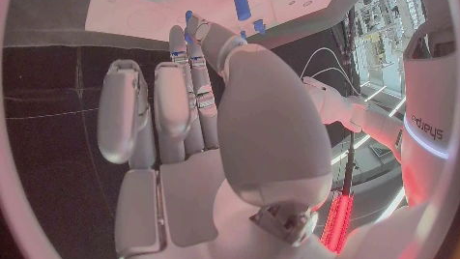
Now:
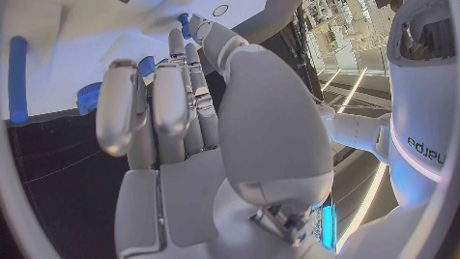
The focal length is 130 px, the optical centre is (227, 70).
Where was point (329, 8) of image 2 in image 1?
[382, 16]
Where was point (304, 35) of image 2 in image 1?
[353, 38]
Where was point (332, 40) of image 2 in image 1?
[381, 52]
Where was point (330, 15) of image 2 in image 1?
[382, 25]
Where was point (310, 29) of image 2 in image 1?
[360, 34]
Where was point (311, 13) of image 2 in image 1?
[364, 17]
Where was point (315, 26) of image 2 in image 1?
[366, 32]
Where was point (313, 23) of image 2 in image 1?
[364, 29]
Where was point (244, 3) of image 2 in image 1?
[317, 1]
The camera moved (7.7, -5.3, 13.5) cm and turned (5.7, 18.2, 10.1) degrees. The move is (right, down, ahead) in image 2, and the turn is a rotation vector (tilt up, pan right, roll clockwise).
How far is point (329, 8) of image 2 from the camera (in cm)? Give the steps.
In image 1: (382, 16)
Lens distortion: too large to triangulate
Depth by eye ≈ 240.5 cm
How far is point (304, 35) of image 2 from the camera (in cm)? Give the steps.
In image 1: (353, 38)
Lens distortion: too large to triangulate
Depth by eye ≈ 60.5 cm
